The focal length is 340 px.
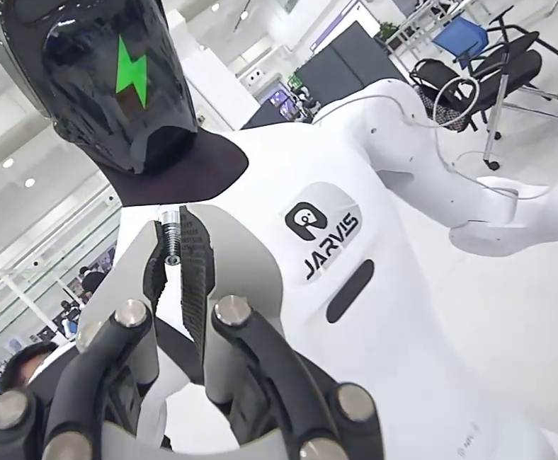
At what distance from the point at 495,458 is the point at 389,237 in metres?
0.271

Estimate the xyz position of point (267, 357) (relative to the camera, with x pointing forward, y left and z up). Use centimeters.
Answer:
(7.7, 0.3, -2.9)

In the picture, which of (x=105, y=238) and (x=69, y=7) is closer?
(x=69, y=7)

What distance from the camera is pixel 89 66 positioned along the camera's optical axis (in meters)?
0.263

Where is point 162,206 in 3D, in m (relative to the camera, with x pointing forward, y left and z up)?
(0.337, 0.123, 0.024)

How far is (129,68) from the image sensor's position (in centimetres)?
28.3

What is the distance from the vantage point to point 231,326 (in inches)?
3.23

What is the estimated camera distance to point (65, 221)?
4778 millimetres

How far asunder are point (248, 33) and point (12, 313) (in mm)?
5948

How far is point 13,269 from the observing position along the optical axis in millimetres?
4518

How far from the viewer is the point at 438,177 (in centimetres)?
50.4

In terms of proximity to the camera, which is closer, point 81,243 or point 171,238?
point 171,238

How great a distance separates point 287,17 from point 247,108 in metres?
2.876

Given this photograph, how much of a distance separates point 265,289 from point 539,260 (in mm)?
2026

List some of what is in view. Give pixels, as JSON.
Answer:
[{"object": "bolt", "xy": [169, 237]}]

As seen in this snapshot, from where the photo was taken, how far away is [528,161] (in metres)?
2.496

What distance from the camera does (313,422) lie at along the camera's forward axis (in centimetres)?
6.6

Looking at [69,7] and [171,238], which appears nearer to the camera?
[171,238]
